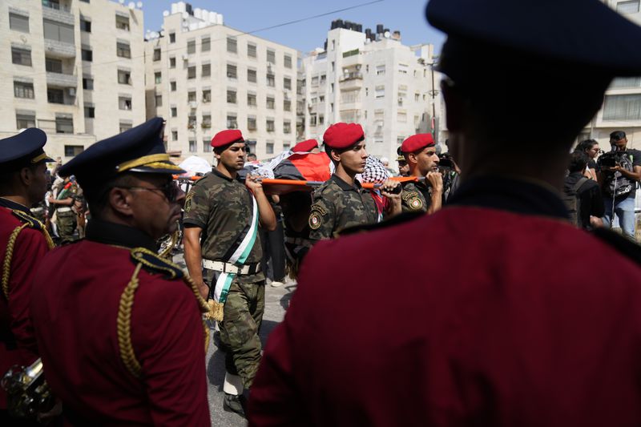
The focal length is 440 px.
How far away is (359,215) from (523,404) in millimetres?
3122

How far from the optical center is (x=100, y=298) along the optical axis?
5.04 ft

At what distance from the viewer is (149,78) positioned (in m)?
55.0

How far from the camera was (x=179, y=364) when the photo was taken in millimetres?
1573

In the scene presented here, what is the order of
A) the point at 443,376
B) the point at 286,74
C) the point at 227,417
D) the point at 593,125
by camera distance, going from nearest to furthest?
the point at 443,376 → the point at 227,417 → the point at 593,125 → the point at 286,74

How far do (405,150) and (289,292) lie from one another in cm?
312

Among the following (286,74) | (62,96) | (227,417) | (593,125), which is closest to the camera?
(227,417)

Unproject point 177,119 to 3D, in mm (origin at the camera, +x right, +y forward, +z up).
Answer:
(-17141, 53156, 11235)

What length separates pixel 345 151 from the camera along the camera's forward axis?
399 cm

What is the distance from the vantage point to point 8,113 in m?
36.2

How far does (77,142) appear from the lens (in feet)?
129

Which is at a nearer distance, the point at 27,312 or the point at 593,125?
the point at 27,312

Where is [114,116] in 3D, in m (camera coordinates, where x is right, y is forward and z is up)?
(-20.40, 43.84, 9.58)

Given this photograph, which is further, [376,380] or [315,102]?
[315,102]

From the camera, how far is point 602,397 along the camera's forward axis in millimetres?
722

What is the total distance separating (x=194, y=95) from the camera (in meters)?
51.8

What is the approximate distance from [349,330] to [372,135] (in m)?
55.0

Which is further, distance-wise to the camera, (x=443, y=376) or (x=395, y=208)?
(x=395, y=208)

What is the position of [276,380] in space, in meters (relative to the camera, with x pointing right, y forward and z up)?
(-0.10, 1.01, -0.38)

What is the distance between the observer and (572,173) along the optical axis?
18.9ft

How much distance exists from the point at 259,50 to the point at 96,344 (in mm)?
55957

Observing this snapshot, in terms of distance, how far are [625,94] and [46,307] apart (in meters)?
41.0

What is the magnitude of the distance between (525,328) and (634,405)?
0.71 ft
